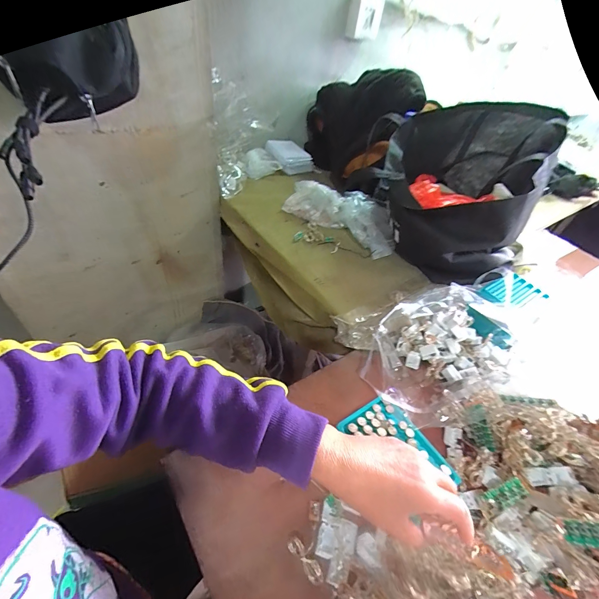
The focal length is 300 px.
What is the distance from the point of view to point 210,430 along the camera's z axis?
0.264 metres

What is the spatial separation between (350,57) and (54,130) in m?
1.055

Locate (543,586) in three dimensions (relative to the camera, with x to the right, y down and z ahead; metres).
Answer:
(0.240, 0.282, 0.295)

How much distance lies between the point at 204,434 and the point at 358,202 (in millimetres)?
570

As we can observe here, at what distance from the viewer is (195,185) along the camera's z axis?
0.706 m

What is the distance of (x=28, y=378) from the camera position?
19.7 cm

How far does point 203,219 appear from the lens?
2.595ft

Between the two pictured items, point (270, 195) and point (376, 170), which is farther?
point (270, 195)

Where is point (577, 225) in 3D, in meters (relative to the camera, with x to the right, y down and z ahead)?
(1.732, -0.462, 1.887)

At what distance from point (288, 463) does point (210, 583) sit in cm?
14.4

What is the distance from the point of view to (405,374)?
1.661 feet

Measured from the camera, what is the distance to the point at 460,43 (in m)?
1.391

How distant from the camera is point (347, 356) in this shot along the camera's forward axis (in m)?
0.501

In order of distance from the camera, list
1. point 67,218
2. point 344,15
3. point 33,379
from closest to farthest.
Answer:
point 33,379
point 67,218
point 344,15

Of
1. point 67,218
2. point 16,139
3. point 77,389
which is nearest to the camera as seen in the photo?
point 77,389

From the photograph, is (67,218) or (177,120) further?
(177,120)

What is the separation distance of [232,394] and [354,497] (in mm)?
139

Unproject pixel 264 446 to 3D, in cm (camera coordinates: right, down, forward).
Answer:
(-3.0, 12.9, 26.6)

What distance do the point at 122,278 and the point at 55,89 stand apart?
39.5 cm

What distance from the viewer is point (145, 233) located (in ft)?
2.171

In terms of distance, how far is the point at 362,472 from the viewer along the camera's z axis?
257mm

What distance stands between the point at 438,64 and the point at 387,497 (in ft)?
5.871

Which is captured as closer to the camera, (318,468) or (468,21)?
(318,468)
